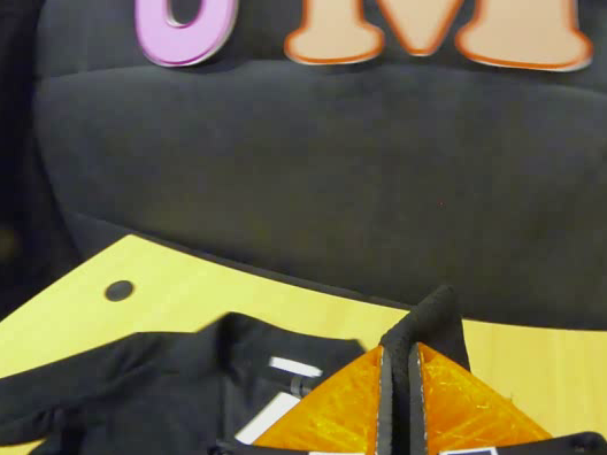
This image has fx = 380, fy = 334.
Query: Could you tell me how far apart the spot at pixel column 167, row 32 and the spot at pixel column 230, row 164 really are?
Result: 23.8 cm
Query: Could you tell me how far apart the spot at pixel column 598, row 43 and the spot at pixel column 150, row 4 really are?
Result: 57.3 cm
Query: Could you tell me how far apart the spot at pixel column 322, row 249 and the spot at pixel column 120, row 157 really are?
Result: 36.6 cm
